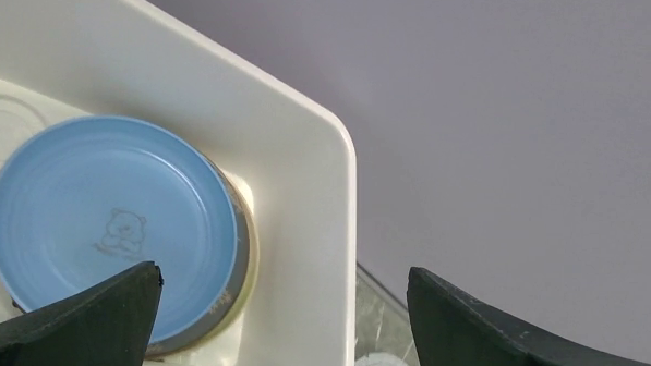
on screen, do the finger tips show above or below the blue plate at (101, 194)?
below
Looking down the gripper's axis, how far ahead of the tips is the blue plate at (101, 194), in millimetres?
~174 millimetres
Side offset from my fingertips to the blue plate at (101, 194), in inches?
left 6.7 inches
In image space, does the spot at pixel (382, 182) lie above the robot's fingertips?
yes
